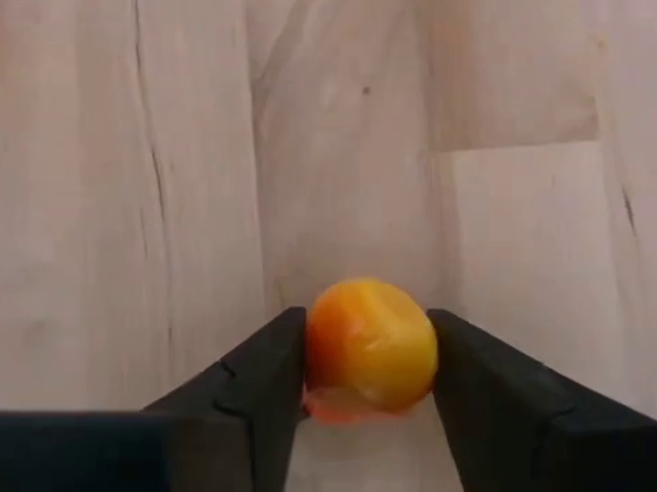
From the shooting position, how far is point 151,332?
0.367 feet

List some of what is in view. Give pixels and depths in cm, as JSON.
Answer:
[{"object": "small orange fruit", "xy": [371, 343], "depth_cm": 8.8}]

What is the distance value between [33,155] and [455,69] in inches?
4.43

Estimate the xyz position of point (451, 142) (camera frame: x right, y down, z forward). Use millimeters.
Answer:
(32, -27, 115)

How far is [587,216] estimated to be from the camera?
11.3 centimetres

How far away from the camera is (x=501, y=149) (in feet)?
0.376

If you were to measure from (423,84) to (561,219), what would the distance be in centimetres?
5.0

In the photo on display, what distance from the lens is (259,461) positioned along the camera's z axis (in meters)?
0.064

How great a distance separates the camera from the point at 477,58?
0.116 m

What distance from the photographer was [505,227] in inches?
4.46

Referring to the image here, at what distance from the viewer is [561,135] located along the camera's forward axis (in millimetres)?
115

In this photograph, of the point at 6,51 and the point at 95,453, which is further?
the point at 6,51

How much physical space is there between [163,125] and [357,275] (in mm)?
64

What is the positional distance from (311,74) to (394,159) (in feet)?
0.103

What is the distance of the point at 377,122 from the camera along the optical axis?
0.378 feet

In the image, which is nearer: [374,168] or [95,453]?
[95,453]

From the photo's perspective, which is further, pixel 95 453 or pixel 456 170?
pixel 456 170

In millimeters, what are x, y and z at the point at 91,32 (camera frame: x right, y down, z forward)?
(-63, -57, 118)
